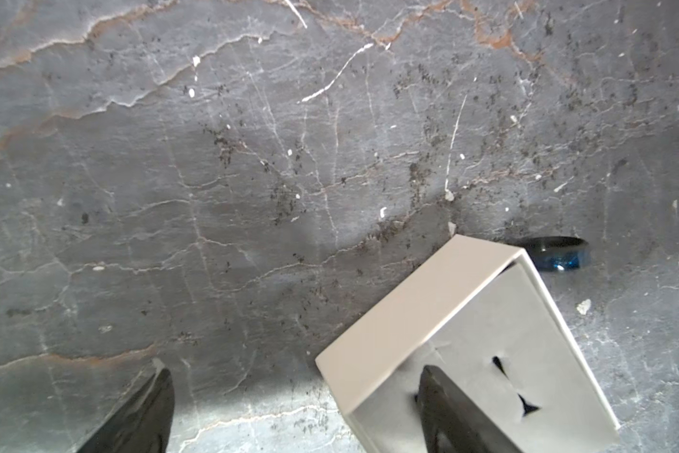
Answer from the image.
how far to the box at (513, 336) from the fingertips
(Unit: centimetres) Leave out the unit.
6.6
